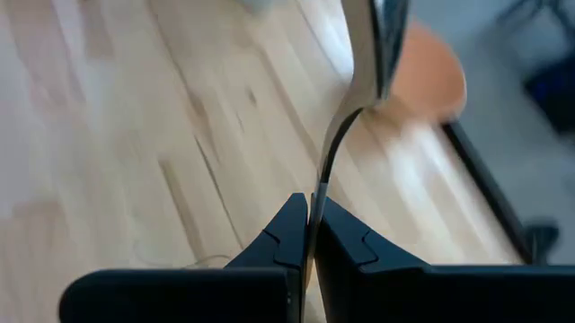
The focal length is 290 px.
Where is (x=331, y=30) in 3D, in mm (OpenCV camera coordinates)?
(72, -204, 459)

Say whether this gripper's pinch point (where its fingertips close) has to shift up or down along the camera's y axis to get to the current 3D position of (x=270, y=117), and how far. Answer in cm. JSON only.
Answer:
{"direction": "up", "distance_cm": 7.1}

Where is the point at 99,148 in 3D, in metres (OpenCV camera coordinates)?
(-0.183, -0.011, 0.285)

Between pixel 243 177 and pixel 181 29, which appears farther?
pixel 181 29

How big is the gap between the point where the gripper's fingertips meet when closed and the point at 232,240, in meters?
0.207

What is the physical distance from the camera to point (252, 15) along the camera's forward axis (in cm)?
41.4

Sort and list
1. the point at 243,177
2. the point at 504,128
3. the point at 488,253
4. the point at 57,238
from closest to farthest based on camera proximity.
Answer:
the point at 57,238 → the point at 243,177 → the point at 488,253 → the point at 504,128

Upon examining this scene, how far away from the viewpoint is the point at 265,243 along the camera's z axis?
0.068 meters

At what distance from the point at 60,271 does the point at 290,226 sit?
0.261 meters

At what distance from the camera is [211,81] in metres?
0.354

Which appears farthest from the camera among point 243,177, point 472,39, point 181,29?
point 472,39

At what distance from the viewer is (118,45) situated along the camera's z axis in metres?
0.330

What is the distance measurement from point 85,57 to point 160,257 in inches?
8.98

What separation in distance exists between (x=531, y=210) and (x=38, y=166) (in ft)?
7.721

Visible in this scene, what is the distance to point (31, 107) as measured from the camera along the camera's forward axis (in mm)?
277

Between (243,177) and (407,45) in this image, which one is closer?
(243,177)

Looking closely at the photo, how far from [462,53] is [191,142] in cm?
242.3

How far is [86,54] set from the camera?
31.4cm

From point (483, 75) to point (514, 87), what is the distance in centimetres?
31.1

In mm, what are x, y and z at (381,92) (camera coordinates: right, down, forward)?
(21, -15, 66)

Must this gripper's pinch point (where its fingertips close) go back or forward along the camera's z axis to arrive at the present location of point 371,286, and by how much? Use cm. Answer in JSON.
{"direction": "back", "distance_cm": 5.8}

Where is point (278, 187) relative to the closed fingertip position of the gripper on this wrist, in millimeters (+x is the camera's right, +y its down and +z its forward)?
(-20, 13, 224)

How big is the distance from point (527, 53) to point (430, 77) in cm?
283.4

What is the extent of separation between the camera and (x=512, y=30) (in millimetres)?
2499

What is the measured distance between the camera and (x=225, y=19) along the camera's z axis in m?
0.396

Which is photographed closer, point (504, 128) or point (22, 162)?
point (22, 162)

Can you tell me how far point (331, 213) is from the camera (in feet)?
0.283
